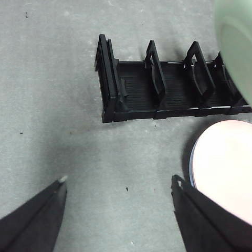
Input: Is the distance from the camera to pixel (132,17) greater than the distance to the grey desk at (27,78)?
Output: yes
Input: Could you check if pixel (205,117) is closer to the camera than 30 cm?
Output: no
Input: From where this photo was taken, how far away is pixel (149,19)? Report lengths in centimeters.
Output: 52.9
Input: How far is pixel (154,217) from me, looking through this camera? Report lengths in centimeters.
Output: 34.9
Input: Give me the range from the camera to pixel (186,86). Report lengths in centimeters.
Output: 44.8
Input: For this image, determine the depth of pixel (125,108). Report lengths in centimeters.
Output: 38.8
